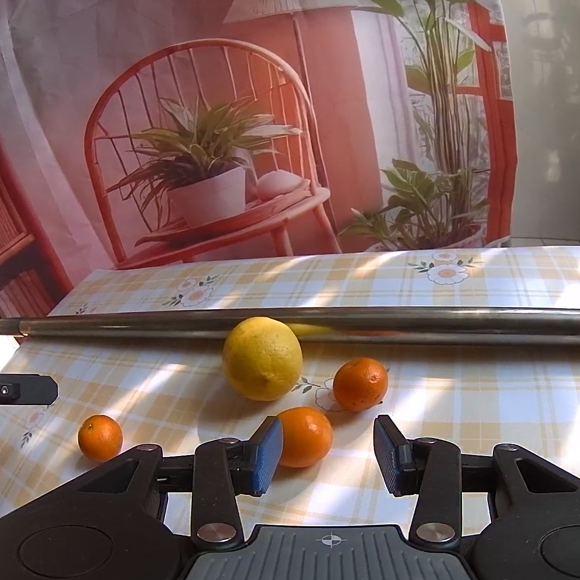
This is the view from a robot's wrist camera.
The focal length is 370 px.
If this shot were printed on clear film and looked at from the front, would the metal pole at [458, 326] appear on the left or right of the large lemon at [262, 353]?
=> Right
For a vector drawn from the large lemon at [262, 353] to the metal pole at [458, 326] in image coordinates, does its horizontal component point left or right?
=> Right
